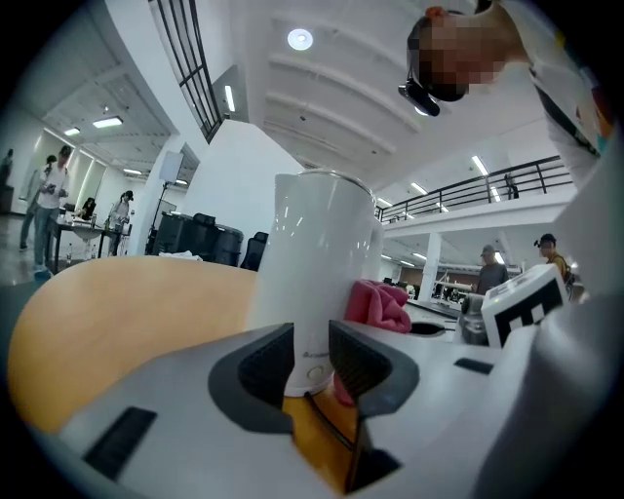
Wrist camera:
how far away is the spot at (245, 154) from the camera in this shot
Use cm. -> 280.4 cm
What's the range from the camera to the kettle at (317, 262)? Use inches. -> 6.2 in
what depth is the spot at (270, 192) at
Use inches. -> 118.1 in
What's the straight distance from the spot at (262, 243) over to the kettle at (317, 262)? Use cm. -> 252.1 cm
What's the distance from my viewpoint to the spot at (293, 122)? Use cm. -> 503.8 cm
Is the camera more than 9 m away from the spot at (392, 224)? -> no
